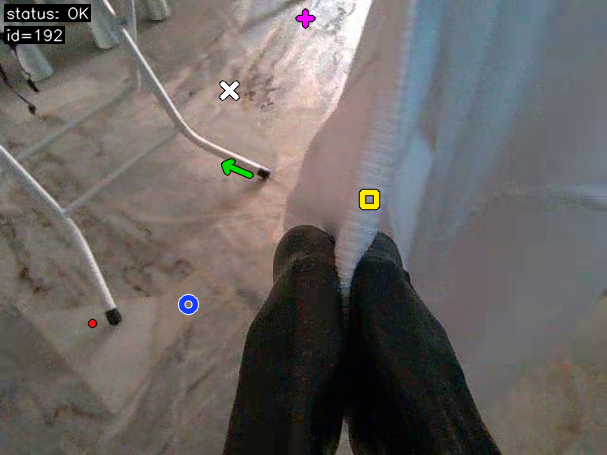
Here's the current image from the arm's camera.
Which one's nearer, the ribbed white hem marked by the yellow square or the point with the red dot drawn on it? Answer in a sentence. Between the point with the red dot drawn on it and the ribbed white hem marked by the yellow square, the nearer to the camera turns out to be the ribbed white hem marked by the yellow square.
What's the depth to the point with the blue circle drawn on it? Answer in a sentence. From where the picture was taken, the point with the blue circle drawn on it is about 809 millimetres away.
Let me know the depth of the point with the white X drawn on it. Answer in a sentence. The range from the camera to the point with the white X drawn on it is 1160 millimetres.
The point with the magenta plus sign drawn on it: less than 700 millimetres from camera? No.
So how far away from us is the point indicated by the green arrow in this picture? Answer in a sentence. From where the picture was taken, the point indicated by the green arrow is about 1010 millimetres away.
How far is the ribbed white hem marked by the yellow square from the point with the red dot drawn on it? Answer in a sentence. The direct distance between the ribbed white hem marked by the yellow square and the point with the red dot drawn on it works out to 880 millimetres.
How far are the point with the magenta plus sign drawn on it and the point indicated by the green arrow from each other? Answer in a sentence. The actual distance between the point with the magenta plus sign drawn on it and the point indicated by the green arrow is close to 716 millimetres.
